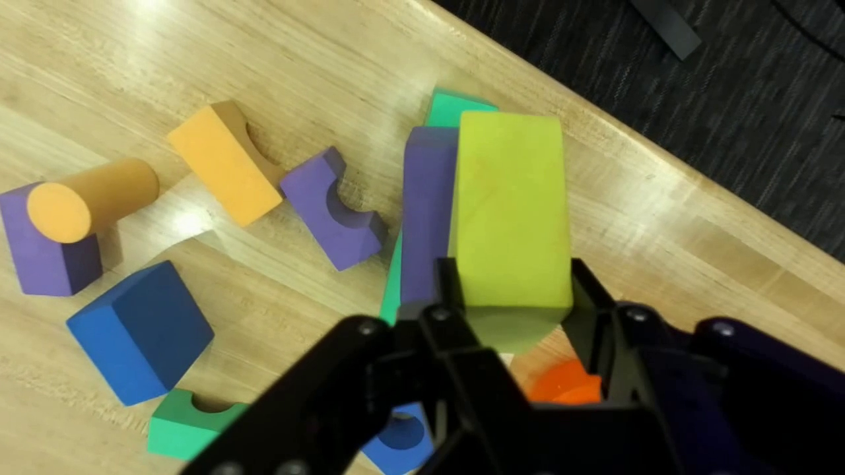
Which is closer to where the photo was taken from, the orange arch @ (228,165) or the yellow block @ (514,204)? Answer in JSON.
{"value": "yellow block"}
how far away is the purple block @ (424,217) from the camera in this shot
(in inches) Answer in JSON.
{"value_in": 8.0}
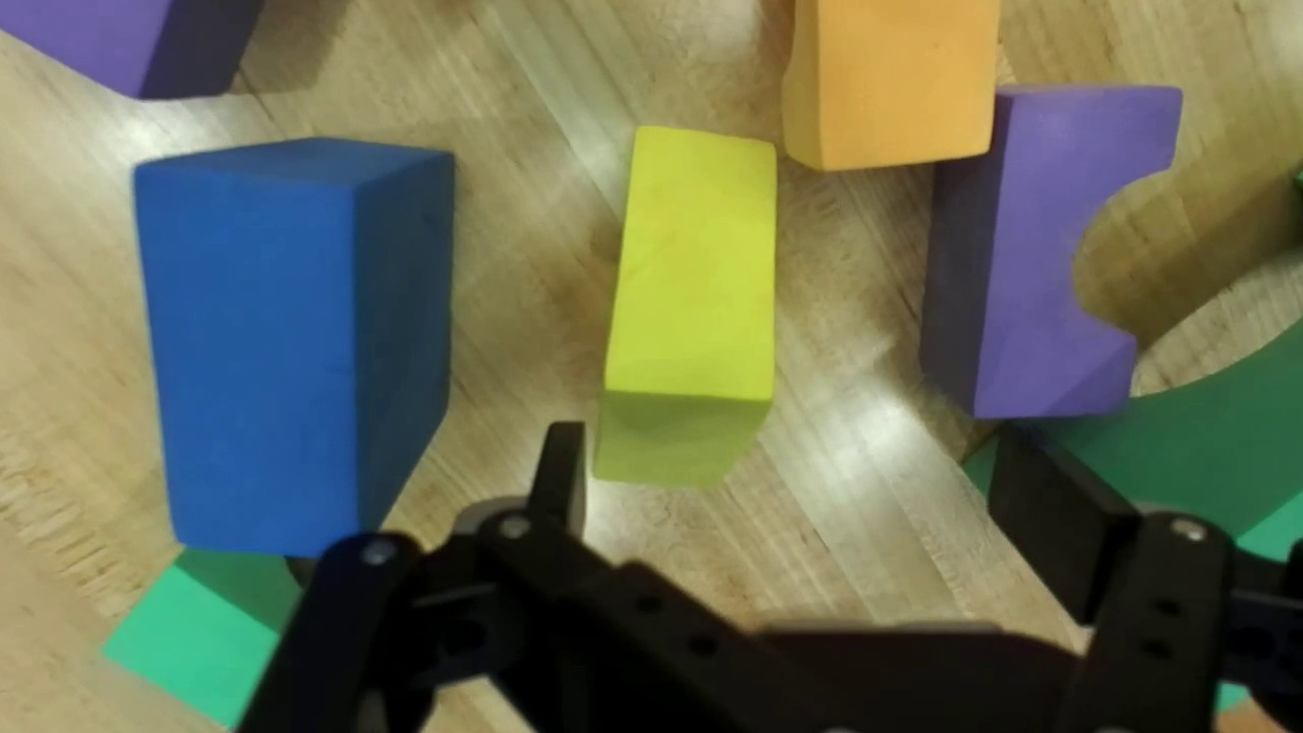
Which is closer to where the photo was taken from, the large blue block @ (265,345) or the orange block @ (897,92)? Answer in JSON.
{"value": "large blue block"}
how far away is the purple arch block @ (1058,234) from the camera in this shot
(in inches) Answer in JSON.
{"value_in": 6.6}
